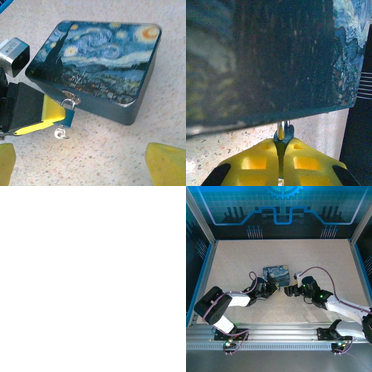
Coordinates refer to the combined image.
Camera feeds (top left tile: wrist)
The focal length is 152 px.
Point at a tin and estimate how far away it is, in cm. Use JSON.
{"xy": [108, 66], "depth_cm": 19.4}
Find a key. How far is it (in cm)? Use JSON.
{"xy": [61, 133], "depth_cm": 22.7}
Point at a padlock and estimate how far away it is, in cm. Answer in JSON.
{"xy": [68, 116], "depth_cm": 21.3}
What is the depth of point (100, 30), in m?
0.231
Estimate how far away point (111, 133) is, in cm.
22.6
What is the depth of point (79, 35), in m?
0.241
